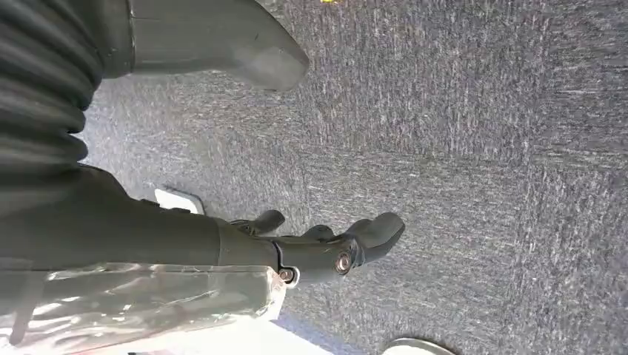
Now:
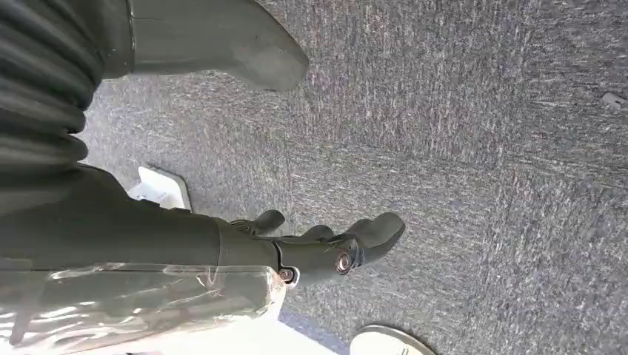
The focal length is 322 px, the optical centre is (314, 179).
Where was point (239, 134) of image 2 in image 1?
[252, 149]
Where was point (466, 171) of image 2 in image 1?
[490, 170]
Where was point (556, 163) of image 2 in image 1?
[589, 153]
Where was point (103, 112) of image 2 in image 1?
[118, 138]
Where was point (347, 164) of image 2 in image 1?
[364, 171]
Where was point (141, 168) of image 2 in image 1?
[157, 191]
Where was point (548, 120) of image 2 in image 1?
[576, 109]
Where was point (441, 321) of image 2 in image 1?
[475, 330]
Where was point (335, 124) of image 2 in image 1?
[349, 132]
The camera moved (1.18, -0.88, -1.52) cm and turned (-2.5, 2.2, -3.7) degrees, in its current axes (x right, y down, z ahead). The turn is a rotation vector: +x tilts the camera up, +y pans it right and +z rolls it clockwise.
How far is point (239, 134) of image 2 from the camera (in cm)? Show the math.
In image 1: (252, 149)
Lens distortion: small
Without the rotation = (252, 149) rotated by (2.5, -2.2, 3.7) degrees = (241, 130)
Shift in y = 130 - 134 = -4 px, too small to triangulate
Depth ≈ 94.9 cm
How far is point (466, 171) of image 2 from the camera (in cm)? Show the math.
In image 1: (490, 170)
Lens distortion: small
Without the rotation = (490, 170) rotated by (2.5, -2.2, 3.7) degrees = (475, 167)
Shift in x = 475 - 466 = 9 px, too small to triangulate
Depth ≈ 62.6 cm
